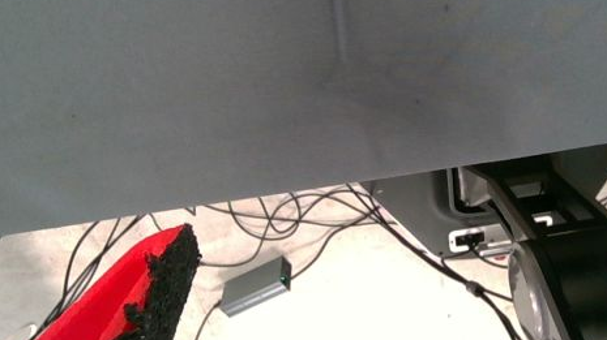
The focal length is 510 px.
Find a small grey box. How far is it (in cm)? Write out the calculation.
Pixel: (255, 287)
Edge pixels: (219, 303), (290, 270)
Apparent size = sqrt((290 - 219)**2 + (303 - 270)**2) = 78 px
Physical size ~ 22.9 cm
Depth = focal length * physical size / apparent size = 510 * 22.9 / 78 = 149.7 cm
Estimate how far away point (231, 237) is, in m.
1.413
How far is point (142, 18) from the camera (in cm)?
20.7
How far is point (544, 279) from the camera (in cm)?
50.9
